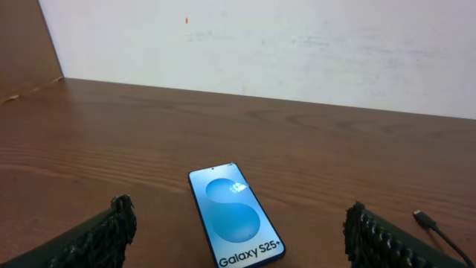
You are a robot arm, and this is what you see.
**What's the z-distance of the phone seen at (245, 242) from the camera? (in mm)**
258 millimeters

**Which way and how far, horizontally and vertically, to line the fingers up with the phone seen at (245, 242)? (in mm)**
right 7 millimeters; down 145 millimeters

